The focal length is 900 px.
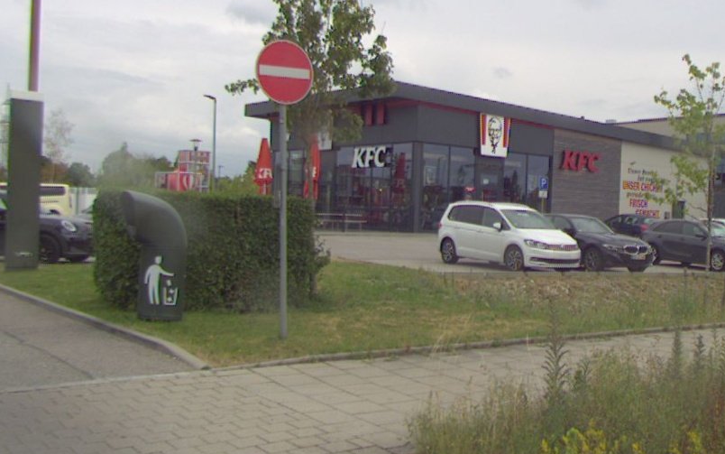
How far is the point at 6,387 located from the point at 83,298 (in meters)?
5.14

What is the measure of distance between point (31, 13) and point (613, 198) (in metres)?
36.7

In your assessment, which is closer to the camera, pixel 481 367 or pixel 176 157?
pixel 481 367

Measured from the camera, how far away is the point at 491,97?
42.8 m

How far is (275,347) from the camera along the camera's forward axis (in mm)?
8434

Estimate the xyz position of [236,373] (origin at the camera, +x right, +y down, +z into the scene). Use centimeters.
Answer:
(-100, 115, 753)

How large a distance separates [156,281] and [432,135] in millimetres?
31966

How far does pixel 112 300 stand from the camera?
11504mm

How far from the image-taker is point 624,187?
48.9 metres

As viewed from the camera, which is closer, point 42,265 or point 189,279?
point 189,279

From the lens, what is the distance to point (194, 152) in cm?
4883

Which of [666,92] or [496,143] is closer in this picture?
[666,92]

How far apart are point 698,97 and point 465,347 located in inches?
434

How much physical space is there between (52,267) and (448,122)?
27.7 m

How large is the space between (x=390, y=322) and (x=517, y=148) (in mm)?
35158

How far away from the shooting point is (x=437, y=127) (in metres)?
41.4

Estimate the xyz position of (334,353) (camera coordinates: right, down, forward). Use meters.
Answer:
(-0.24, 1.11, 8.29)

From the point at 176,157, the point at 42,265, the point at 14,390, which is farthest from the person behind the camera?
the point at 176,157

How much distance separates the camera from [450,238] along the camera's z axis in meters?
23.8

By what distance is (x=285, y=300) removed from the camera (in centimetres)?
1188

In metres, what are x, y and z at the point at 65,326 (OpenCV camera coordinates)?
(-3.06, 1.00, 9.92)

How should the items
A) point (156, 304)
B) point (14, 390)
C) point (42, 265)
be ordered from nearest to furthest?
point (14, 390), point (156, 304), point (42, 265)

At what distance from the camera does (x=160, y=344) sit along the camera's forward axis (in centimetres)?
855
